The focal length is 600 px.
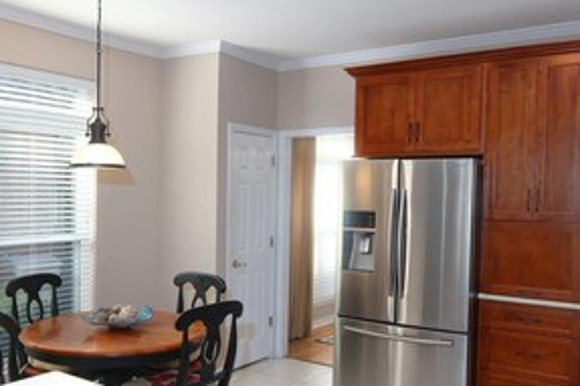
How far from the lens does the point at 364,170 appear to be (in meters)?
4.09

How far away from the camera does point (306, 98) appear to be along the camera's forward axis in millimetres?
5313

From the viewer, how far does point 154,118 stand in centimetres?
487

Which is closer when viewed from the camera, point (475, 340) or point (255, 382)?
point (475, 340)

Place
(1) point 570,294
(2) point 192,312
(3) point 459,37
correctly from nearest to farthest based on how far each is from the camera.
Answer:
(2) point 192,312 → (1) point 570,294 → (3) point 459,37

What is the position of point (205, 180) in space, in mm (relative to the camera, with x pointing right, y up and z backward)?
(-688, 92, -4710)

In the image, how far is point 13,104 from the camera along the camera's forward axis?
3.77m

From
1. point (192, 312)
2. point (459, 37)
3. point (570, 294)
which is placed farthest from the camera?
point (459, 37)

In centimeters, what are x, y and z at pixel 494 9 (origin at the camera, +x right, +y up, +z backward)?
(123, 112, -386)

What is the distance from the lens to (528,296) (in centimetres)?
376

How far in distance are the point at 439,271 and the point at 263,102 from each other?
225cm

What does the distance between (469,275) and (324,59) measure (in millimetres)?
2315

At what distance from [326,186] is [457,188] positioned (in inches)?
120

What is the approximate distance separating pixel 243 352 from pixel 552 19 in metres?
3.40

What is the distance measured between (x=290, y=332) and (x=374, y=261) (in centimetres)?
210

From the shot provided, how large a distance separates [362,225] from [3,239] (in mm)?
2368

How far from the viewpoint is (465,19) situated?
4070 mm

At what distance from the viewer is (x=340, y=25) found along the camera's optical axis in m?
4.20

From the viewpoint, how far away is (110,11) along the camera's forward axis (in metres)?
3.83

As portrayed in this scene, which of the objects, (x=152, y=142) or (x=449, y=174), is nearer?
(x=449, y=174)

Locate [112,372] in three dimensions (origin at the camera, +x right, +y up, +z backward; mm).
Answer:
(-896, -902, -2888)

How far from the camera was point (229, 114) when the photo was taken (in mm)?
4789
